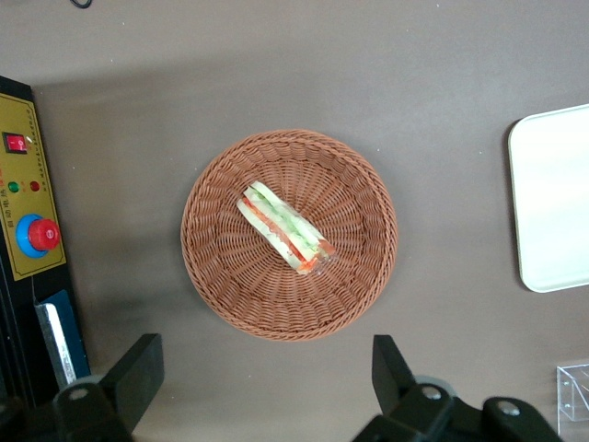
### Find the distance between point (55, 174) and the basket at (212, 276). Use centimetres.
28.1cm

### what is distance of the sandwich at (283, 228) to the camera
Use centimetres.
45.8cm

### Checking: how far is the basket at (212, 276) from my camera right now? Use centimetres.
51.8cm

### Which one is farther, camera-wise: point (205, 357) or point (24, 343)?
point (205, 357)

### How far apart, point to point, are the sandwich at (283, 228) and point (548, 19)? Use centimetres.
46.2cm

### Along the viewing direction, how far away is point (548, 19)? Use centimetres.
48.8cm

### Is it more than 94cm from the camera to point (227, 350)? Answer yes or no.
no

